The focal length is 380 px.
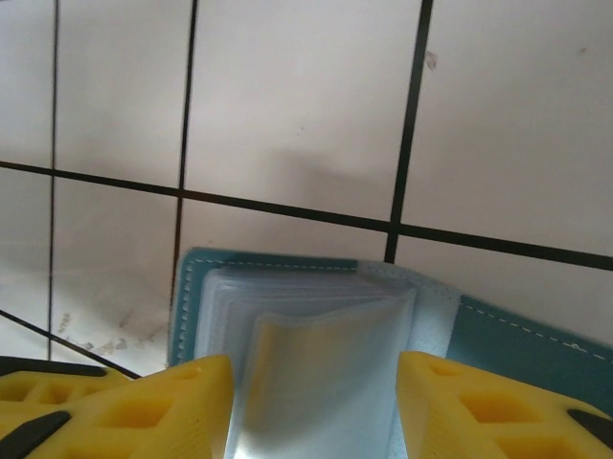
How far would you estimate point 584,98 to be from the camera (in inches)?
4.12

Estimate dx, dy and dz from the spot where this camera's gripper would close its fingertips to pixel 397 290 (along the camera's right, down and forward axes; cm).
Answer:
(2.8, -1.6, 3.0)

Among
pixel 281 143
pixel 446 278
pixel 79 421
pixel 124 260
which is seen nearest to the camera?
pixel 79 421

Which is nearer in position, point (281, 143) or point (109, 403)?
point (109, 403)

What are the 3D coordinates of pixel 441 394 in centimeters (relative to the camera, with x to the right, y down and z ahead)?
(2.4, 2.9, 6.8)

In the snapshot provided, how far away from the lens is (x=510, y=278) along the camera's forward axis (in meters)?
0.116

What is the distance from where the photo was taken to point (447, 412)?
6.2 centimetres

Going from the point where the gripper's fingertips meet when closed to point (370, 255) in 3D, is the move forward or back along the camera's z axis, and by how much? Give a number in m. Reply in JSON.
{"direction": "forward", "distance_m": 0.043}

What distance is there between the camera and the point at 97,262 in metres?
0.205

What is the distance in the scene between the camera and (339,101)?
13.7 cm

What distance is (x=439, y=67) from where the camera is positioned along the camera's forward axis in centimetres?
12.1

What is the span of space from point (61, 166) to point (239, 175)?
0.409ft

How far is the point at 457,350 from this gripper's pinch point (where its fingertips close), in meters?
0.057

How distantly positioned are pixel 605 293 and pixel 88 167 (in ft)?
0.755

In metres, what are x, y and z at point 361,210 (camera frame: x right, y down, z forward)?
(0.020, -0.008, 0.136)

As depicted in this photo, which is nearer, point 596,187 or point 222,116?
point 596,187

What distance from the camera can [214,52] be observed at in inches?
6.28

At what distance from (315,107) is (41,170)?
18.0 centimetres

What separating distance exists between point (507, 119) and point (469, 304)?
5.9 centimetres

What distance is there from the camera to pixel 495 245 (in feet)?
0.386

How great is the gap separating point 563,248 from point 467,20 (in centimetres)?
7.5

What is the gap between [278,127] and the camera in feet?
0.488

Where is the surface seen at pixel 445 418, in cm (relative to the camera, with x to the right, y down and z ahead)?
(2.3, 3.1, 6.2)

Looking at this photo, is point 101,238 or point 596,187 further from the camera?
point 101,238

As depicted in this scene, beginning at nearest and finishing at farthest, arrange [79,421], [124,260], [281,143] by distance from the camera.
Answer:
[79,421]
[281,143]
[124,260]

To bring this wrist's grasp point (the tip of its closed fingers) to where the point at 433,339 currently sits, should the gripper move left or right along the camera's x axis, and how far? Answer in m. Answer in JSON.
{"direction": "right", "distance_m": 0.041}

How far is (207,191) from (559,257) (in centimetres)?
13.4
